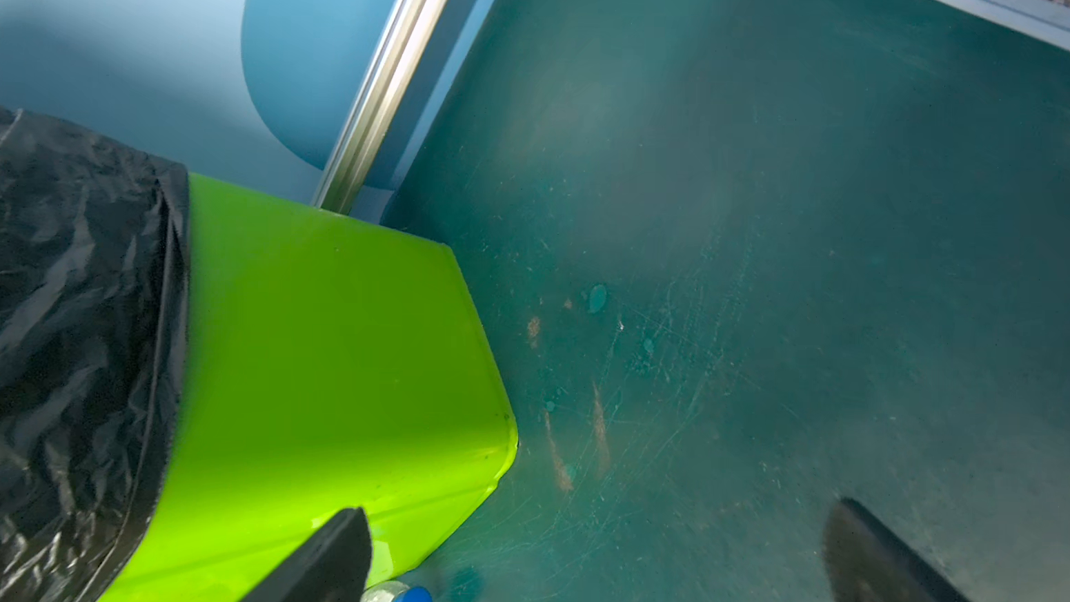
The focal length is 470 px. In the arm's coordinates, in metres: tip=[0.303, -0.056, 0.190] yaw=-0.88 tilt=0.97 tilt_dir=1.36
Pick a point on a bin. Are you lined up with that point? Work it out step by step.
Bin: pixel (316, 371)
Going straight down, the gripper lands at: (822, 443)
Gap right in the picture ≈ -0.239 m
Gap up in the picture ≈ 0.036 m
Picture right, in the arm's axes = (cos(yaw), sin(yaw)) = (cos(-0.88), sin(-0.88)) = (0.637, -0.771)
Picture up, in the arm's axes = (-sin(yaw), cos(yaw)) = (0.771, 0.637)
Move = gap right · picture right + gap up · picture up = -0.239 · (0.637, -0.771) + 0.036 · (0.771, 0.637) = (-0.124, 0.207) m
Goal = tip + move = (0.303, -0.056) + (-0.124, 0.207) = (0.179, 0.151) m
Distance to move = √((-0.124)² + 0.207²) = 0.241 m
Lined up (within 0.02 m)? 0.241 ≥ 0.02, so no
